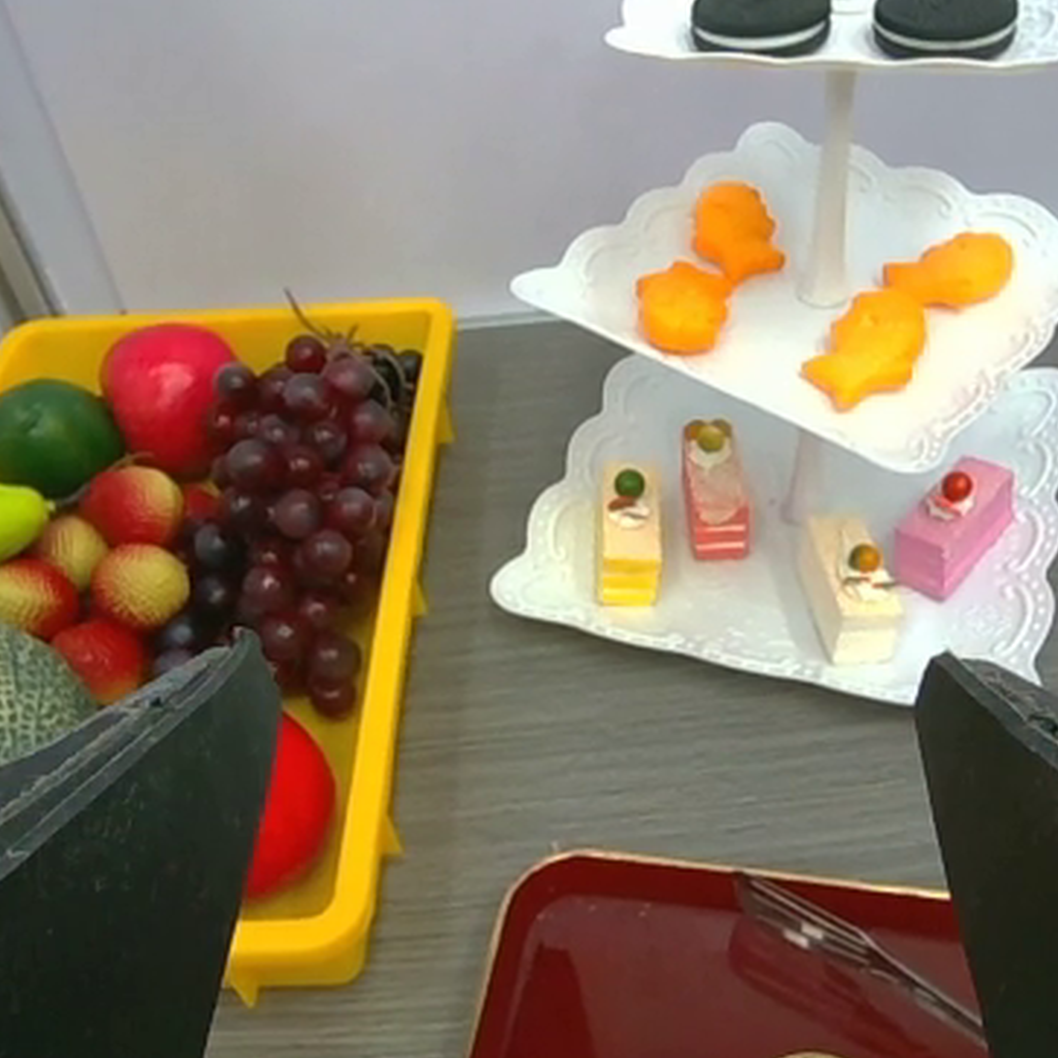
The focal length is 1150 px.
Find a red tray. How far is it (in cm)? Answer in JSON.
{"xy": [642, 1006], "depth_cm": 40.8}
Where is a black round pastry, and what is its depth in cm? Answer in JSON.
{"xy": [928, 18], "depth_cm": 35.9}
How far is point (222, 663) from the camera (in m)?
0.14
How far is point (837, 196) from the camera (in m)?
0.45
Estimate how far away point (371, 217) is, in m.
0.69
